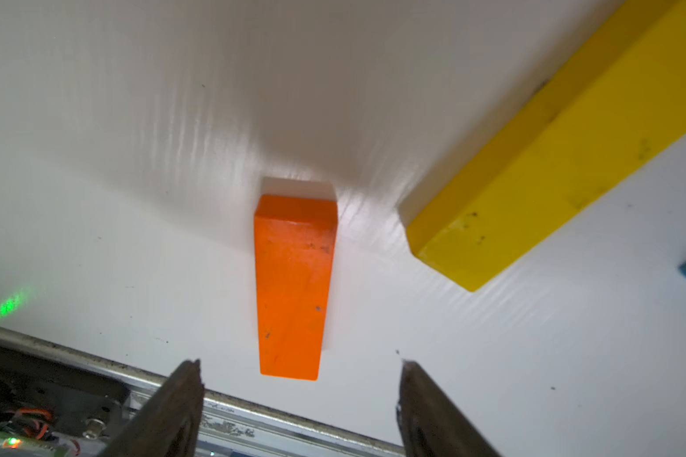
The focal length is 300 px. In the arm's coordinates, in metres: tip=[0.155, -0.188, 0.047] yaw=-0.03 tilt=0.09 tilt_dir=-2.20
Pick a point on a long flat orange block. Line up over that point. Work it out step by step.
Long flat orange block: at (292, 284)
Where the gripper would land: (303, 309)
Error right in the image ≈ -0.004 m
Error up in the image ≈ 0.013 m
Image right, in the arm's axes = (cos(yaw), sin(yaw)) = (cos(-0.03), sin(-0.03)) = (1.000, -0.030)
Image up, in the arm's axes = (-sin(yaw), cos(yaw)) = (0.030, 1.000)
Move = error right · image right + error up · image up = -0.004 · (1.000, -0.030) + 0.013 · (0.030, 1.000) = (-0.004, 0.013) m
Target = tip + move = (0.155, -0.188) + (-0.004, 0.013) = (0.151, -0.175) m
Length of the move = √((-0.004)² + 0.013²) = 0.014 m
Lined up to begin with (within 0.02 m)? 0.014 < 0.02, so yes
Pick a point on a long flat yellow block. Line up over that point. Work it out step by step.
Long flat yellow block: at (563, 130)
Where the gripper would land: (303, 309)
Error right in the image ≈ 0.067 m
Error up in the image ≈ 0.070 m
Image right, in the arm's axes = (cos(yaw), sin(yaw)) = (cos(-0.03), sin(-0.03)) = (1.000, -0.030)
Image up, in the arm's axes = (-sin(yaw), cos(yaw)) = (0.030, 1.000)
Move = error right · image right + error up · image up = 0.067 · (1.000, -0.030) + 0.070 · (0.030, 1.000) = (0.069, 0.068) m
Target = tip + move = (0.155, -0.188) + (0.069, 0.068) = (0.224, -0.120) m
Length of the move = √(0.069² + 0.068²) = 0.097 m
Lined up to begin with (within 0.02 m)? 0.097 ≥ 0.02, so no
